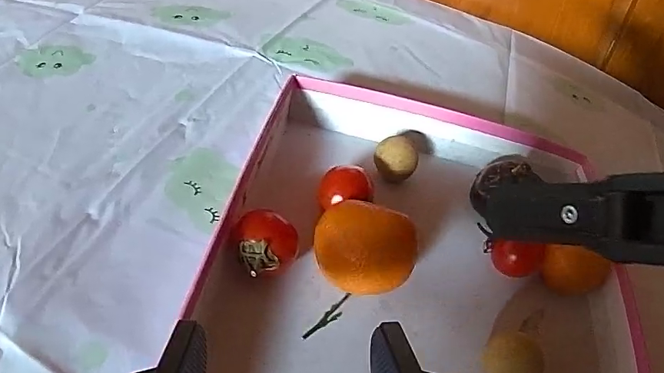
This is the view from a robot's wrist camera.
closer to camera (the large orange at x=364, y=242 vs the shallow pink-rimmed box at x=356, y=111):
The large orange
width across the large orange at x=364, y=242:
4.0 cm
